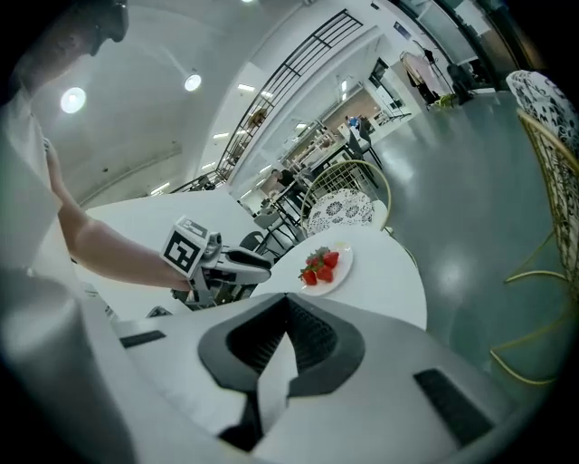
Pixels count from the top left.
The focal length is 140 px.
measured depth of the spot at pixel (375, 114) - 12.3 feet
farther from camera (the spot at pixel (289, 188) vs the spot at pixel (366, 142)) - the spot at pixel (289, 188)
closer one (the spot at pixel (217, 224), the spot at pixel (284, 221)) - the spot at pixel (284, 221)
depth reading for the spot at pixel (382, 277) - 0.6 feet
